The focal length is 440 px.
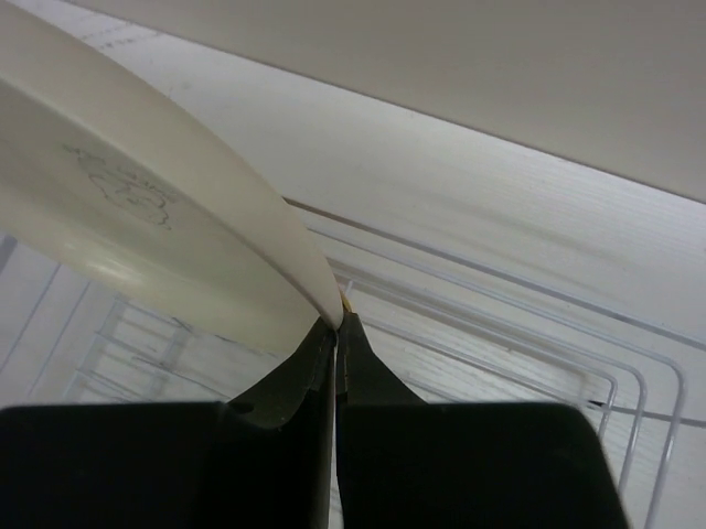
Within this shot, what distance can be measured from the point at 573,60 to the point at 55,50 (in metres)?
0.267

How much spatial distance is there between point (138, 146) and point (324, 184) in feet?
0.919

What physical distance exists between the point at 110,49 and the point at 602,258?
480 mm

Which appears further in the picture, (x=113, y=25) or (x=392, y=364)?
(x=113, y=25)

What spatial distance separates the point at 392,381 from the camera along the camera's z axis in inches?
3.44

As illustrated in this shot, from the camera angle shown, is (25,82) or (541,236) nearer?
(25,82)

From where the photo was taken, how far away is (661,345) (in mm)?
304

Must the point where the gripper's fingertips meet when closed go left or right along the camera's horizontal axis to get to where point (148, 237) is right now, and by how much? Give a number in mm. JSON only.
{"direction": "left", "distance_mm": 77}

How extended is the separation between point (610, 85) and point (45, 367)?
18.01 inches

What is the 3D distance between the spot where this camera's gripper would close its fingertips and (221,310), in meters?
0.075

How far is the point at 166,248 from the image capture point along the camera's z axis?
0.177 meters

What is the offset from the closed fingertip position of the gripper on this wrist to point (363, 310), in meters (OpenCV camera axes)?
(0.011, 0.013, 0.183)

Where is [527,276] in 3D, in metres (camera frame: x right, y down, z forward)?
(0.129, 0.006, 0.325)

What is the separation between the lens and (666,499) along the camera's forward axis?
0.923 feet

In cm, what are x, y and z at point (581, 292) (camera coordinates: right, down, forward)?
(16.6, 1.8, 31.8)

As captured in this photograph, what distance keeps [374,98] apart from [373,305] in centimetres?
18.0

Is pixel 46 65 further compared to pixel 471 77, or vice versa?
pixel 471 77

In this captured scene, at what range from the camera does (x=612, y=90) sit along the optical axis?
264 mm

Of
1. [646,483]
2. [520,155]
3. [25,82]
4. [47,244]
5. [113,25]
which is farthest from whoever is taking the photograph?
[113,25]

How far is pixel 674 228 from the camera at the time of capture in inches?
12.69

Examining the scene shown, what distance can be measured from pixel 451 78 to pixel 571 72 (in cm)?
8.2

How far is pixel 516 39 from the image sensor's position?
0.258 m

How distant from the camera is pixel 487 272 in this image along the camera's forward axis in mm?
327

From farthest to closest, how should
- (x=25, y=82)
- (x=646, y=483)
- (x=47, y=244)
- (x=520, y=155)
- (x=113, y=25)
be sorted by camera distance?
(x=113, y=25), (x=520, y=155), (x=646, y=483), (x=47, y=244), (x=25, y=82)

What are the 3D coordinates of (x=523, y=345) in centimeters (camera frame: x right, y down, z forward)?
(12.1, 5.6, 31.2)

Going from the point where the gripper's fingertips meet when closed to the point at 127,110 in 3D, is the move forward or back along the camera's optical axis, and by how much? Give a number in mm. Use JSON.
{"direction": "back", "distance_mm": 63}

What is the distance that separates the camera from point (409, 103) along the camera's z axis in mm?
362
